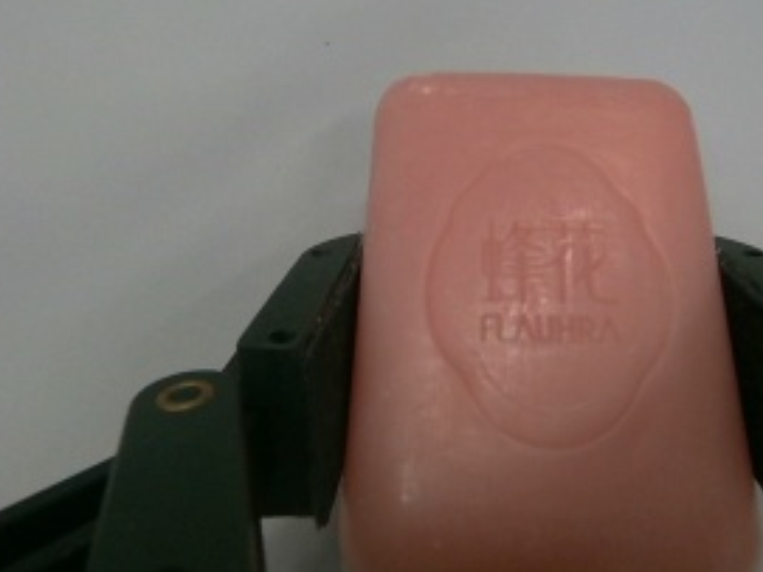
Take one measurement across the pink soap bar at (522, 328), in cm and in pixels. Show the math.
Physical size ≈ 4.7 cm
Opposite edges: (358, 328), (724, 328)
Size in pixels = 724 - 358 = 366 px
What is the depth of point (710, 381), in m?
0.076
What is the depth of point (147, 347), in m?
0.107
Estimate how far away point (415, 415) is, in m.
0.071
